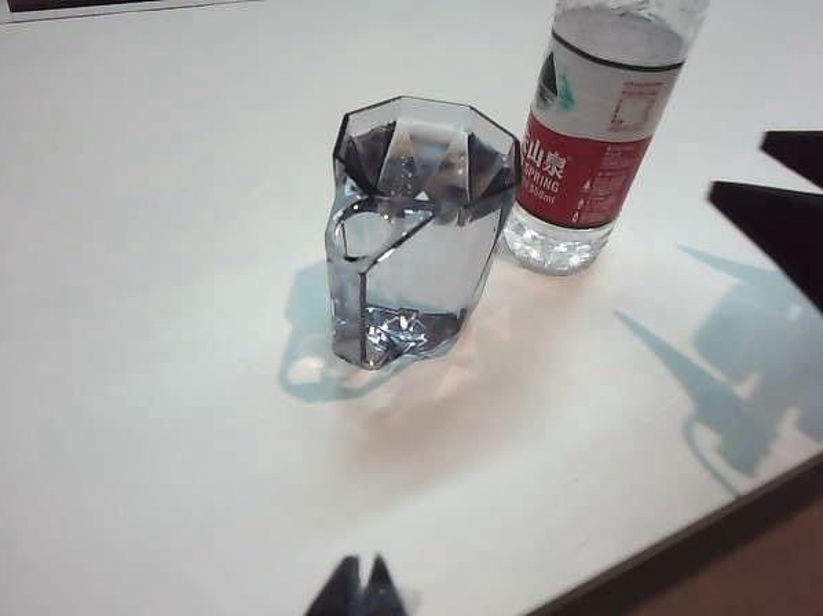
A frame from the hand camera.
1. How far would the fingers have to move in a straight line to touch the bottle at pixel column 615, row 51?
about 26 centimetres
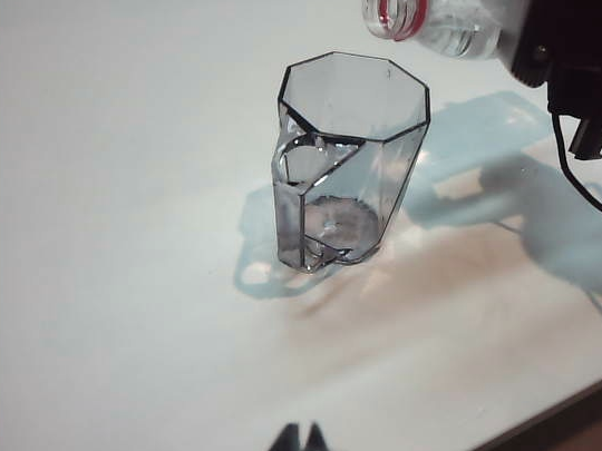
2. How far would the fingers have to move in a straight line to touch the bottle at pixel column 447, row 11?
about 26 centimetres
